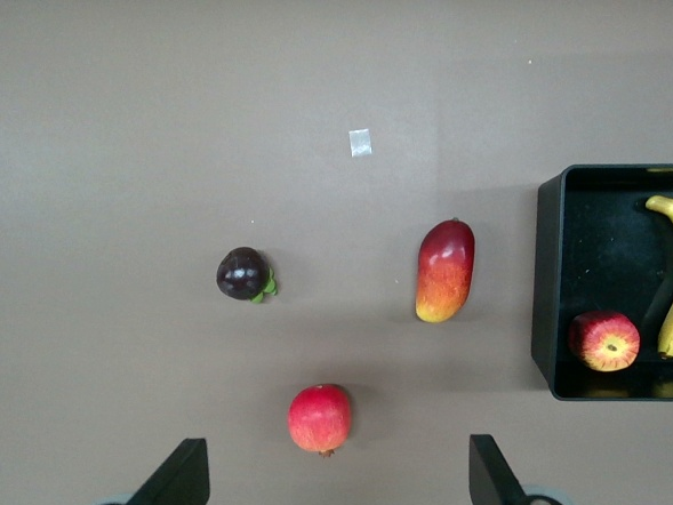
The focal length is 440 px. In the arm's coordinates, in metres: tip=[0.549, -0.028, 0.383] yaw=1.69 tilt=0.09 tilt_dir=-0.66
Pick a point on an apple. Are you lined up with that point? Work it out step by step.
Apple: at (602, 336)
Where the gripper would land: (380, 282)
Offset right in the image ≈ 0.246 m
Offset up in the image ≈ -0.055 m
Image right, in the arm's axes = (cos(yaw), sin(yaw)) = (cos(1.69), sin(1.69)) = (-0.119, 0.993)
Image up, in the arm's axes = (-sin(yaw), cos(yaw)) = (-0.993, -0.119)
Move = offset right * image right + offset up * image up = 0.246 * (-0.119, 0.993) + (-0.055) * (-0.993, -0.119) = (0.025, 0.251) m
New position = tip + move = (0.549, -0.028) + (0.025, 0.251) = (0.574, 0.223) m
Distance to move = sqrt(0.025^2 + 0.251^2) = 0.252 m
Lined up (within 0.02 m)? 0.252 >= 0.02, so no
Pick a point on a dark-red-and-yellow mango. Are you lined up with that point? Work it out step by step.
Dark-red-and-yellow mango: at (448, 245)
Where the gripper would land: (380, 282)
Offset right in the image ≈ 0.077 m
Offset up in the image ≈ 0.048 m
Image right, in the arm's axes = (cos(yaw), sin(yaw)) = (cos(1.69), sin(1.69)) = (-0.119, 0.993)
Image up, in the arm's axes = (-sin(yaw), cos(yaw)) = (-0.993, -0.119)
Move = offset right * image right + offset up * image up = 0.077 * (-0.119, 0.993) + 0.048 * (-0.993, -0.119) = (-0.057, 0.071) m
New position = tip + move = (0.549, -0.028) + (-0.057, 0.071) = (0.492, 0.043) m
Distance to move = sqrt((-0.057)^2 + 0.071^2) = 0.091 m
Lined up (within 0.02 m)? 0.091 >= 0.02, so no
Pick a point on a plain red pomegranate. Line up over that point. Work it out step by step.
Plain red pomegranate: at (318, 417)
Where the gripper would land: (380, 282)
Offset right in the image ≈ -0.072 m
Offset up in the image ≈ -0.149 m
Image right, in the arm's axes = (cos(yaw), sin(yaw)) = (cos(1.69), sin(1.69)) = (-0.119, 0.993)
Image up, in the arm's axes = (-sin(yaw), cos(yaw)) = (-0.993, -0.119)
Move = offset right * image right + offset up * image up = -0.072 * (-0.119, 0.993) + (-0.149) * (-0.993, -0.119) = (0.157, -0.054) m
New position = tip + move = (0.549, -0.028) + (0.157, -0.054) = (0.706, -0.082) m
Distance to move = sqrt(0.157^2 + (-0.054)^2) = 0.166 m
Lined up before moving (within 0.02 m)? 0.166 >= 0.02, so no
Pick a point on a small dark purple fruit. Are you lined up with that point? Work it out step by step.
Small dark purple fruit: at (245, 277)
Where the gripper would land: (380, 282)
Offset right in the image ≈ -0.151 m
Offset up in the image ≈ 0.016 m
Image right, in the arm's axes = (cos(yaw), sin(yaw)) = (cos(1.69), sin(1.69)) = (-0.119, 0.993)
Image up, in the arm's axes = (-sin(yaw), cos(yaw)) = (-0.993, -0.119)
Move = offset right * image right + offset up * image up = -0.151 * (-0.119, 0.993) + 0.016 * (-0.993, -0.119) = (0.002, -0.152) m
New position = tip + move = (0.549, -0.028) + (0.002, -0.152) = (0.551, -0.180) m
Distance to move = sqrt(0.002^2 + (-0.152)^2) = 0.152 m
Lined up (within 0.02 m)? 0.152 >= 0.02, so no
